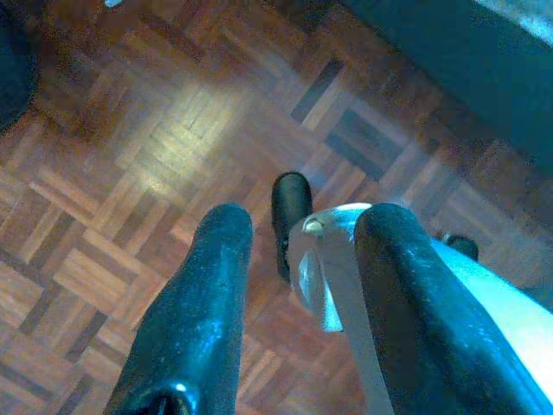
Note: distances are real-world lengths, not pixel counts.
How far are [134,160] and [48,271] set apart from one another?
0.872 feet

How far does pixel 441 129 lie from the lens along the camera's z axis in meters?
0.622

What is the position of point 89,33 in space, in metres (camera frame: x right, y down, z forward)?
(-0.318, -0.294, 0.579)

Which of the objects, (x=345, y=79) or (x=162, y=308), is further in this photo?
(x=345, y=79)

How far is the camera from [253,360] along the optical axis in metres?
0.681

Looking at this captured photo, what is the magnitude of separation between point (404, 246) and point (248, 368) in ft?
2.258

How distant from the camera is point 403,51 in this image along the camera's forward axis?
0.588 m

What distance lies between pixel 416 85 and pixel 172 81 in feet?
1.401

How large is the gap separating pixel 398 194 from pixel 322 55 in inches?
11.10

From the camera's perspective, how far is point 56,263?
639mm

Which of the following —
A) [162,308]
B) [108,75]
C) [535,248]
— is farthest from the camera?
[535,248]

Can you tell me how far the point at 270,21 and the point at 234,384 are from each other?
623 millimetres

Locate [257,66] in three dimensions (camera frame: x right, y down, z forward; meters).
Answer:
(-0.037, -0.244, 0.595)

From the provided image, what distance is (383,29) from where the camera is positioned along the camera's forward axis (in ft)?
1.866

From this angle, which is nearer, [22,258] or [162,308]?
[162,308]

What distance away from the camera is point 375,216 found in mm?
92

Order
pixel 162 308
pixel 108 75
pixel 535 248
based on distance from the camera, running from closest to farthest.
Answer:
pixel 162 308
pixel 108 75
pixel 535 248

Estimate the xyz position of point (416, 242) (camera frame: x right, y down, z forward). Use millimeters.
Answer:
(30, 8, 76)

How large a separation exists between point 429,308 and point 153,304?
0.049 metres

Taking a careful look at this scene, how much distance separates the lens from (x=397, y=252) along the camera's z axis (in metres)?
0.075

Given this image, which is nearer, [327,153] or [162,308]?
[162,308]

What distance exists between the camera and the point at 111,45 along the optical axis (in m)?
0.583

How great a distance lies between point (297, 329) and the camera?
675mm
